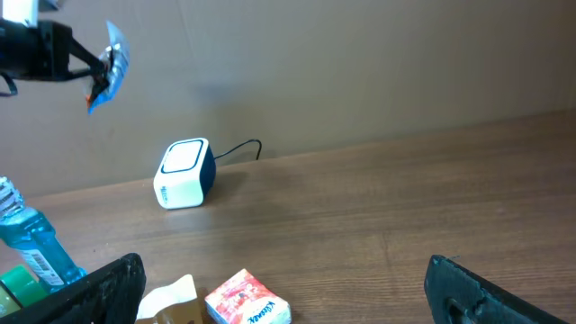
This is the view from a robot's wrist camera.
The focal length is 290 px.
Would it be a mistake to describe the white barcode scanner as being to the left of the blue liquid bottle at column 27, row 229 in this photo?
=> yes
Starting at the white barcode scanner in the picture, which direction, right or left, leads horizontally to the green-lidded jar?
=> left
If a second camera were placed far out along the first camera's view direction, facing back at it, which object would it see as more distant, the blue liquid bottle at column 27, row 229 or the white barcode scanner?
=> the blue liquid bottle
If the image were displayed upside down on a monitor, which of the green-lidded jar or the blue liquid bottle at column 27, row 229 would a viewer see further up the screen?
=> the green-lidded jar
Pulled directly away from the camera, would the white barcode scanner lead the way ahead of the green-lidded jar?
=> yes
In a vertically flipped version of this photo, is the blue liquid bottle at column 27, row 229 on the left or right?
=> left
